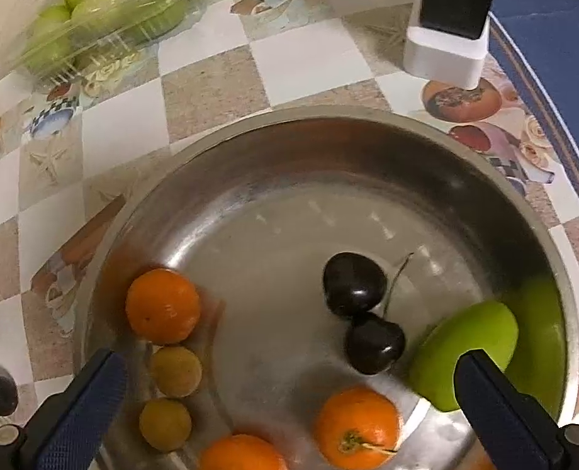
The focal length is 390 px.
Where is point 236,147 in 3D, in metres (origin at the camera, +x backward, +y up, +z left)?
(-0.188, 0.044, 0.026)

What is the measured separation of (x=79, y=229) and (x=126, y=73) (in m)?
0.124

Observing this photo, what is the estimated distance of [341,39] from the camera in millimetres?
234

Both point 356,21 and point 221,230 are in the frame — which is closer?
point 221,230

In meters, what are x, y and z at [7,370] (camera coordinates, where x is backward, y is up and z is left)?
(-0.204, -0.093, 0.196)

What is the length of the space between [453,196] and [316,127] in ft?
0.246

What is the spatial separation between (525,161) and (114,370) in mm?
222

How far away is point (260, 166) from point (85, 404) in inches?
5.74

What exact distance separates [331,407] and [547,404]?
0.098 meters

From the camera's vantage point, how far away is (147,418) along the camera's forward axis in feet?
0.536

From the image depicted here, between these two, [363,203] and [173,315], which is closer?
[173,315]

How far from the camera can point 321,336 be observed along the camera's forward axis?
181mm

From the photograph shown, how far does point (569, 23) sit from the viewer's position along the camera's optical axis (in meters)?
0.213

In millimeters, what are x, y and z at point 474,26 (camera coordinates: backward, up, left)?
(-174, 116, -103)

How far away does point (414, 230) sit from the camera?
7.36 inches

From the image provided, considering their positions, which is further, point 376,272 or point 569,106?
point 569,106

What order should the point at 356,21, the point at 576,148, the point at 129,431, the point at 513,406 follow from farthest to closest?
the point at 356,21 → the point at 576,148 → the point at 129,431 → the point at 513,406

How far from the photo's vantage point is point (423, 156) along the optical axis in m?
0.174

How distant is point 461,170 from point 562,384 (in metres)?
0.109

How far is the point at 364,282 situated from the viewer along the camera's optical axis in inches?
6.40

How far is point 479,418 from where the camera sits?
84 mm

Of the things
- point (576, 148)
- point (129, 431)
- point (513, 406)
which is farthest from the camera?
point (576, 148)

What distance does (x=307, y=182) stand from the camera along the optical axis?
0.200 m
